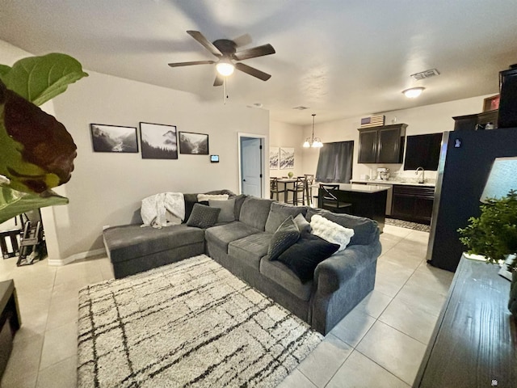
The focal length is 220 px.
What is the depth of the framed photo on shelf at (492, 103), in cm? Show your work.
Endpoints: (498, 95), (483, 111)
Real size ≈ 33.6 cm
Size in pixels = √((498 − 483)² + (111 − 95)²) = 22 px
Depth = focal length × real size / size in pixels = 220 × 33.6 / 22 = 336.0 cm
